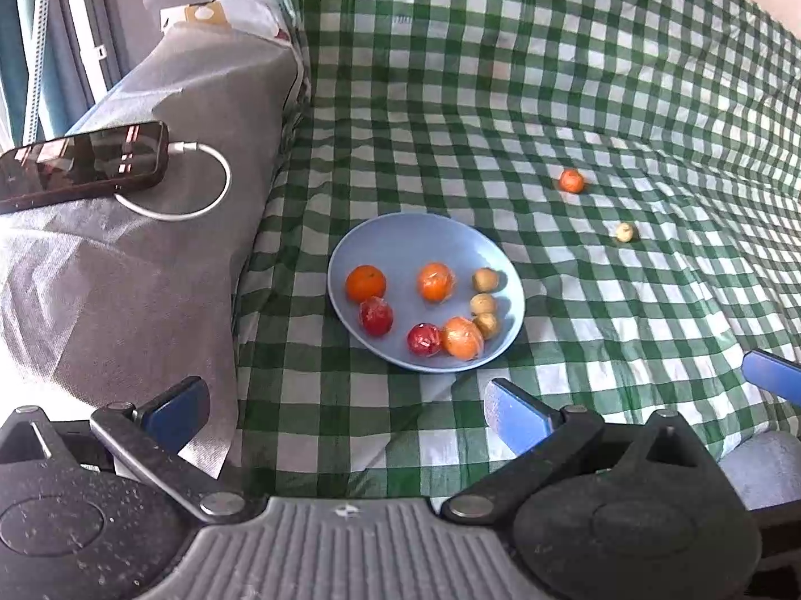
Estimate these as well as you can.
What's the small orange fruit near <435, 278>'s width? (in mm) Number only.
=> 35
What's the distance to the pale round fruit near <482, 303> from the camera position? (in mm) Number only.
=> 390
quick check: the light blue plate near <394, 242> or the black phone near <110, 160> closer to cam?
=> black phone
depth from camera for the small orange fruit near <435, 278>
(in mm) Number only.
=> 390
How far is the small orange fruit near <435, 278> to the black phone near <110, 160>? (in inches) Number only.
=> 11.7
